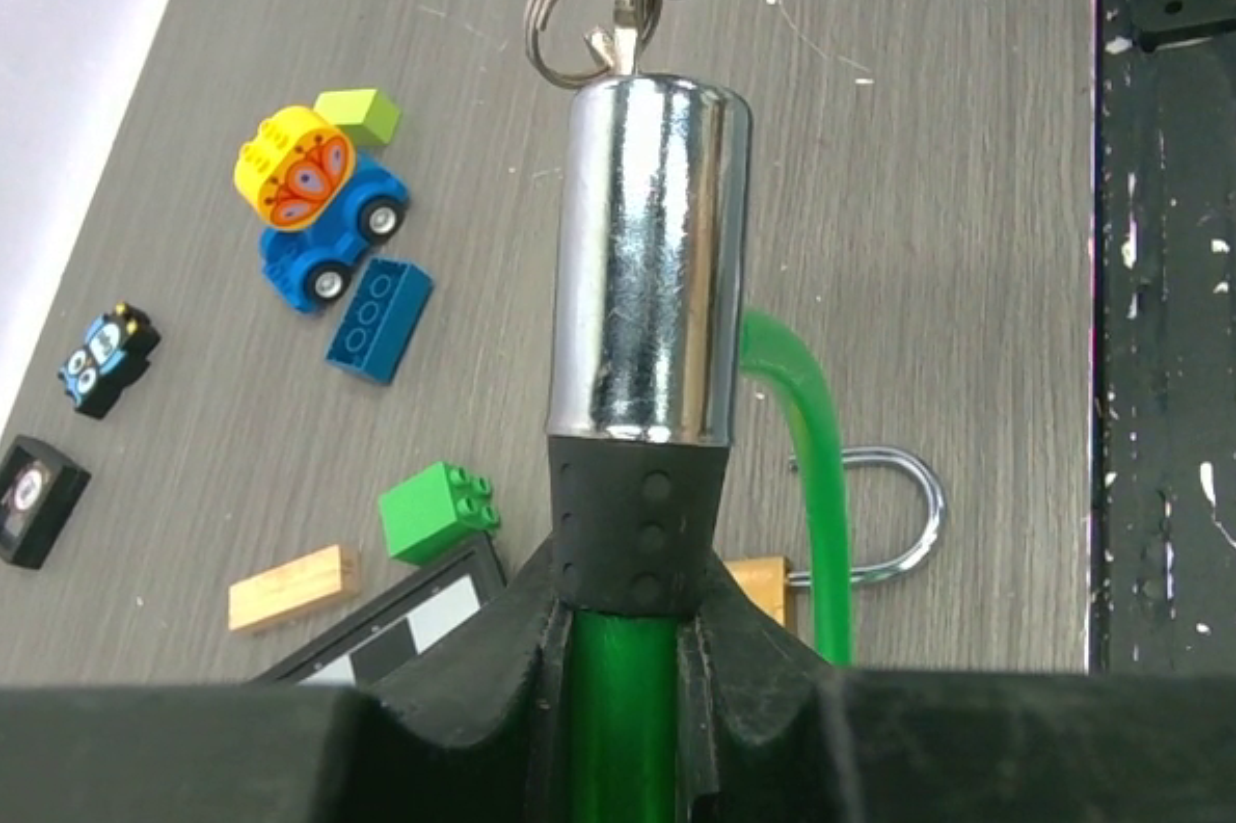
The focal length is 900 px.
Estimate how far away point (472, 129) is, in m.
0.522
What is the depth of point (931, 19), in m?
0.408
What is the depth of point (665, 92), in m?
0.091
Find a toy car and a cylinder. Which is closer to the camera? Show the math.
Toy car: pixel (104, 366), depth ≈ 57.7 cm
Cylinder: pixel (649, 281), depth ≈ 9.2 cm
Depths: 9.2 < 57.7
Answer: cylinder
